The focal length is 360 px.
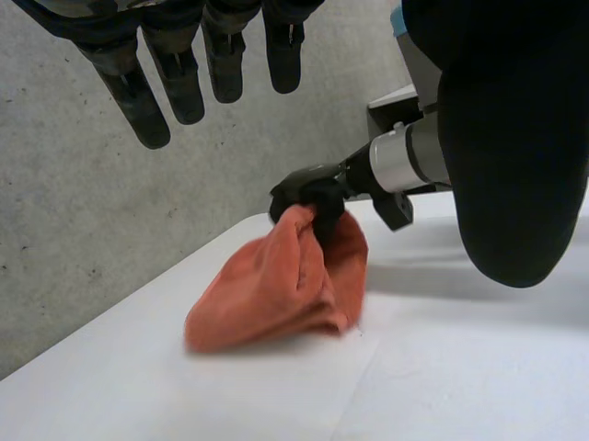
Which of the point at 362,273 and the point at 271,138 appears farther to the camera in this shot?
the point at 271,138

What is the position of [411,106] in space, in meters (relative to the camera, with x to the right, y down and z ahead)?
(0.581, -0.588, 1.796)

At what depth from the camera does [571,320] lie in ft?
1.048

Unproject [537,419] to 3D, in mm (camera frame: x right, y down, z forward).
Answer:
(167, 135, 247)

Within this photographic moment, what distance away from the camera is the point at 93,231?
671mm

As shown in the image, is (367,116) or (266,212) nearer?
(266,212)

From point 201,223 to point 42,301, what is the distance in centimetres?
36.5

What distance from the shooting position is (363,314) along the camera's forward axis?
16.45 inches

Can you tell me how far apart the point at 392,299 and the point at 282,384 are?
16.3 cm

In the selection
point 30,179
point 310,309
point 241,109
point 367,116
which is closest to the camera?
point 310,309

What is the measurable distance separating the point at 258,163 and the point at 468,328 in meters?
0.818

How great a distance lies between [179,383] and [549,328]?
14.77 inches

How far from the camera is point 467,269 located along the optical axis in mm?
438

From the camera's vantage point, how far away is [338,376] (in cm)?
34.0

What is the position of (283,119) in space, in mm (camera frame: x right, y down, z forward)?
(-37, -339, 1177)

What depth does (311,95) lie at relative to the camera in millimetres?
1322

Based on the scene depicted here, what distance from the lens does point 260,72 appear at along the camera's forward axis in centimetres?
109.5

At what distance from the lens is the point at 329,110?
1.422 metres

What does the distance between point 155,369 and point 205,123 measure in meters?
0.640

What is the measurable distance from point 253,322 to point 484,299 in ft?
0.815

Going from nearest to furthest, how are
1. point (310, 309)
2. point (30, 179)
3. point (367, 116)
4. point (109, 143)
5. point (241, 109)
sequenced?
point (310, 309) < point (30, 179) < point (109, 143) < point (241, 109) < point (367, 116)

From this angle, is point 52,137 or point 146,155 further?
point 146,155

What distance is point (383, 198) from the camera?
0.414m
